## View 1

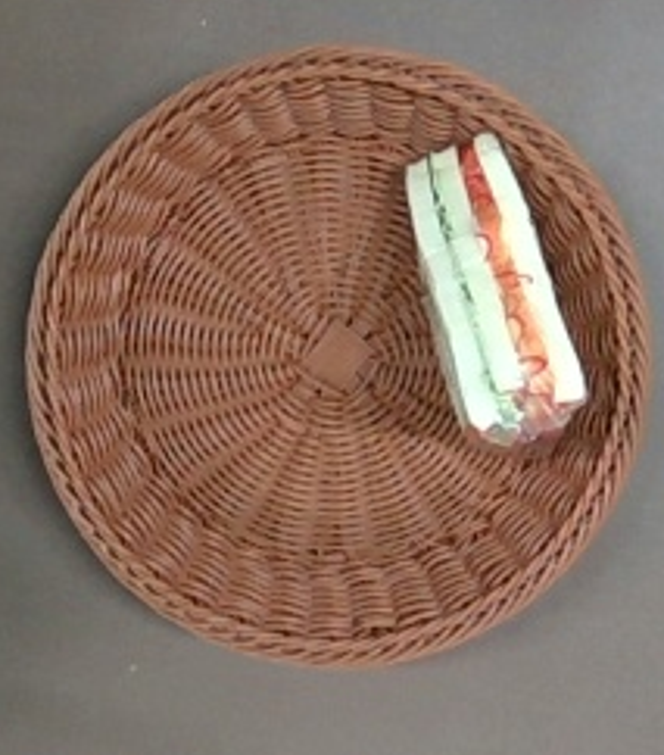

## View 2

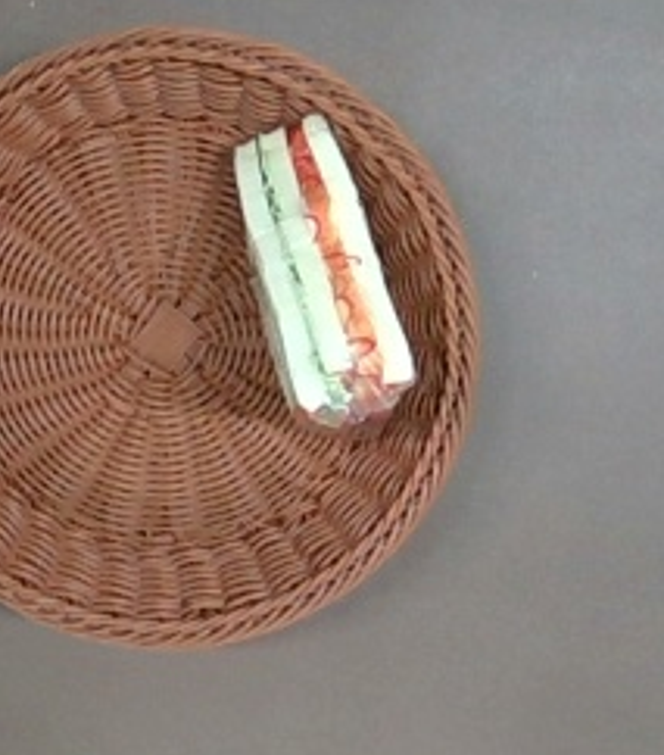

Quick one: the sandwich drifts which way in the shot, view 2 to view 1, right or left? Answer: Right.
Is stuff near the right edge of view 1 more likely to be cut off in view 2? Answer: No.
